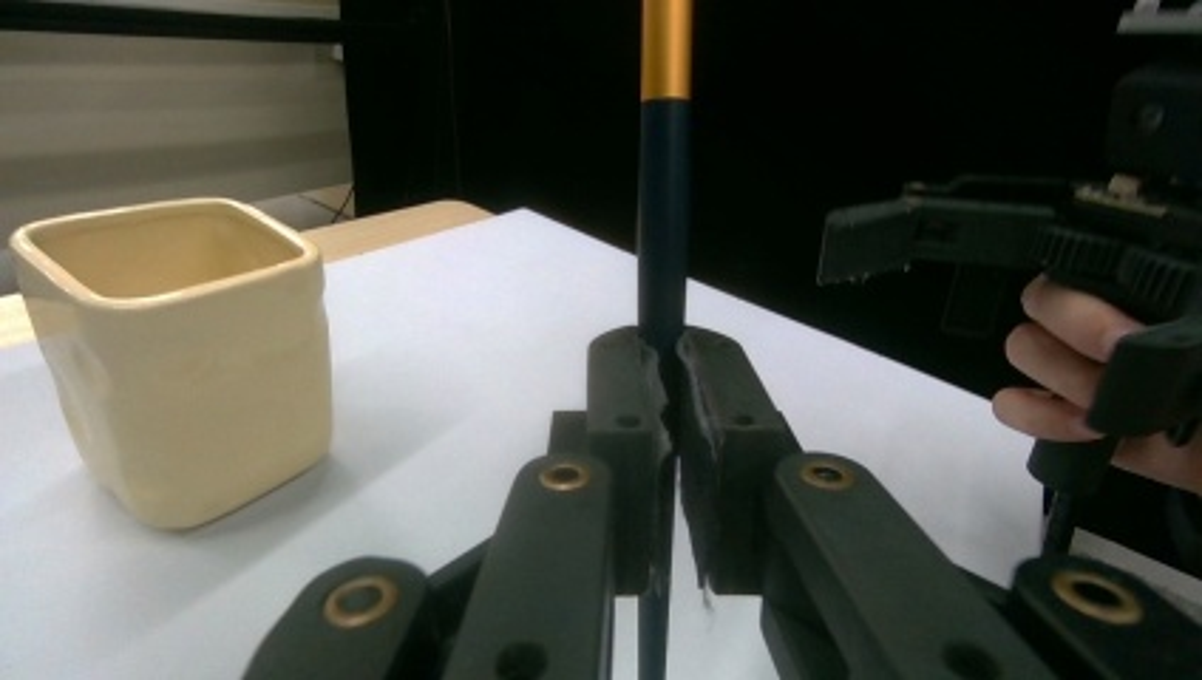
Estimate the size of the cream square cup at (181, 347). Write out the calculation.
Physical span ≈ 13.6 cm
Opposite edges: (159, 201), (209, 523)
Span in pixels = √((209 - 159)² + (523 - 201)²) = 326 px
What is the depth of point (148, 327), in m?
0.20
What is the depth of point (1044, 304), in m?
0.20
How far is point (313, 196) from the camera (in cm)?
196.9
